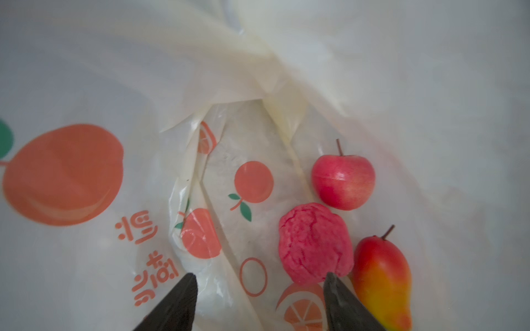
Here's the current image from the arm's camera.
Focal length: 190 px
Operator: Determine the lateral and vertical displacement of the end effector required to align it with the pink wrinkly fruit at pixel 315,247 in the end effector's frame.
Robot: right by 1.8 in; down by 1.1 in
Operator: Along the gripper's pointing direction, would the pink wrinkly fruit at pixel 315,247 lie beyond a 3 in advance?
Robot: no
